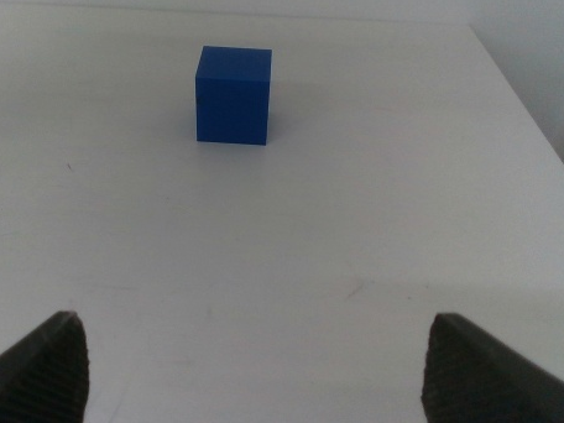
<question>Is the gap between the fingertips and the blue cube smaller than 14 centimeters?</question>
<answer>no</answer>
